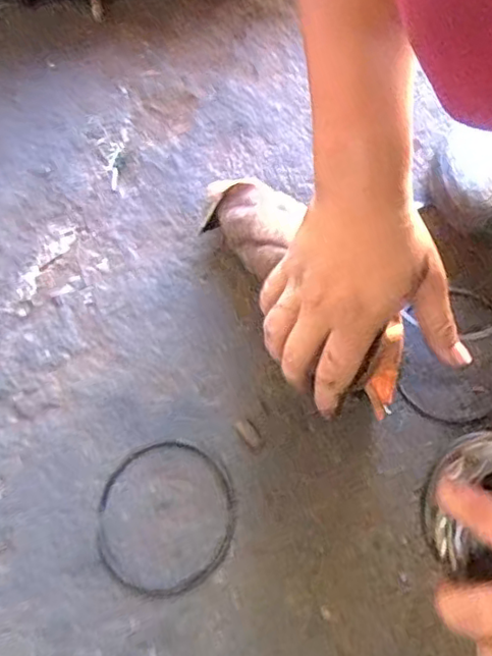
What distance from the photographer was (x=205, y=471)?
50.8 cm

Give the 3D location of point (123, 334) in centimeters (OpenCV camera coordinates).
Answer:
(-9.7, -0.1, 53.1)

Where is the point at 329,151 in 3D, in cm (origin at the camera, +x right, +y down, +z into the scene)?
(5.3, -11.3, 38.4)

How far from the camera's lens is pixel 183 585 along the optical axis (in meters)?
0.49

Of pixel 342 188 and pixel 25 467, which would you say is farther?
pixel 25 467

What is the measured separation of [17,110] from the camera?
0.57 meters

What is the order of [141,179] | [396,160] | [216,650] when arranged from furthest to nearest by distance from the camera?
[141,179]
[216,650]
[396,160]

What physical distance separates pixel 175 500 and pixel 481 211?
1.030ft

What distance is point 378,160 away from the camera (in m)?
0.37

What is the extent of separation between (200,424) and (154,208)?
183 millimetres

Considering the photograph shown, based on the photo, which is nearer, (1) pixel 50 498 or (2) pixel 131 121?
(1) pixel 50 498

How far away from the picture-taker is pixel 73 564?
50.5 cm

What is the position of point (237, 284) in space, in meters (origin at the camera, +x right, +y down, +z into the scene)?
(-0.006, -0.040, 0.527)

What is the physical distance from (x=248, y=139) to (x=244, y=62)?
0.264ft

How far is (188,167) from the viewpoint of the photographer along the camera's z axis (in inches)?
21.70

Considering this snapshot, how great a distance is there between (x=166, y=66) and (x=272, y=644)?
1.554 ft

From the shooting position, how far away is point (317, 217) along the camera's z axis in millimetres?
402

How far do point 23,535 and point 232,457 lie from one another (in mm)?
156

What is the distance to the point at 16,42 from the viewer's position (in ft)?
1.91

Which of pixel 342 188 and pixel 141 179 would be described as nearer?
pixel 342 188

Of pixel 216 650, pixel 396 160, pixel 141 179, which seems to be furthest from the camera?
pixel 141 179

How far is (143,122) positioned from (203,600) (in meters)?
0.38

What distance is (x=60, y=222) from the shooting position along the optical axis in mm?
556
